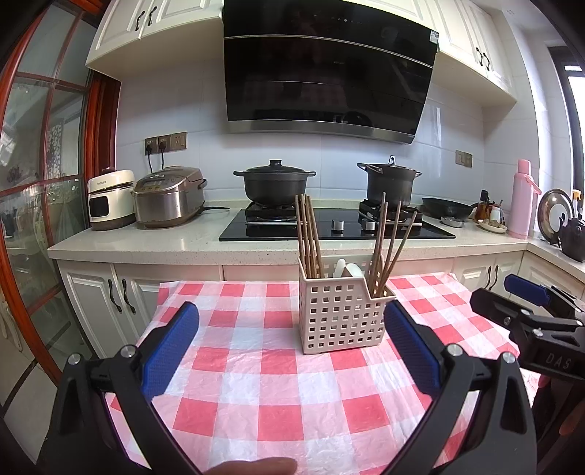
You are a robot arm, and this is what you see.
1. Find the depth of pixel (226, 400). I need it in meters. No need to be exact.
0.24 m
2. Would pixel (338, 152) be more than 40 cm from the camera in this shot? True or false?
true
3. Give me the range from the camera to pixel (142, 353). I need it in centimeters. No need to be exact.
7 cm
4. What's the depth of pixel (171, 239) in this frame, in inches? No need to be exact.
24 in
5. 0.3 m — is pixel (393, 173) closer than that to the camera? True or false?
false
